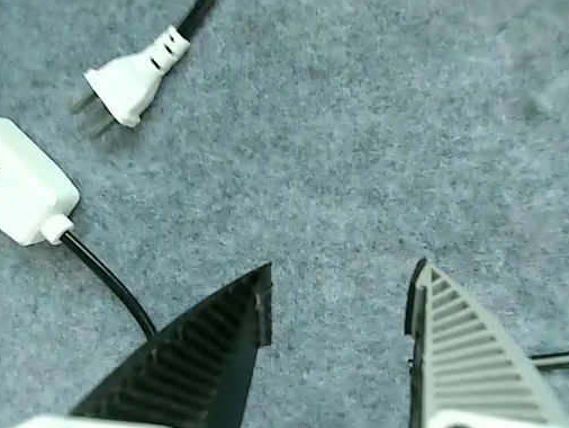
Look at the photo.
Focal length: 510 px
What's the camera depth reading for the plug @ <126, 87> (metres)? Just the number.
0.178
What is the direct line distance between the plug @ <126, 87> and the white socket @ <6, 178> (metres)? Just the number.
0.058
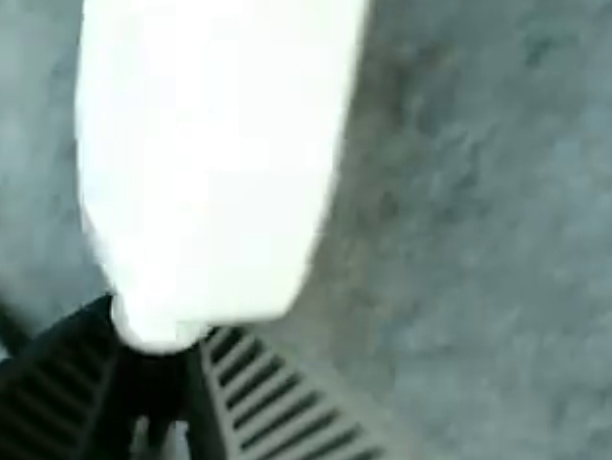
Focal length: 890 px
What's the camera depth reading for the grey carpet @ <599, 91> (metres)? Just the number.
0.129
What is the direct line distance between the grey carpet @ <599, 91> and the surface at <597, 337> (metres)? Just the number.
0.040
